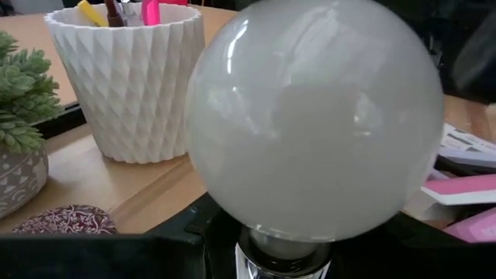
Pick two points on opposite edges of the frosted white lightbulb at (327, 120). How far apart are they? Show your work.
Physical span ≈ 5.8 cm
Edge pixels: (187, 120), (442, 120)
Span in the image = 442 - 187 = 255 px
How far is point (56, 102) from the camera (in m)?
0.172
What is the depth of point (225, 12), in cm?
95.6
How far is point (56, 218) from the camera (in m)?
0.141
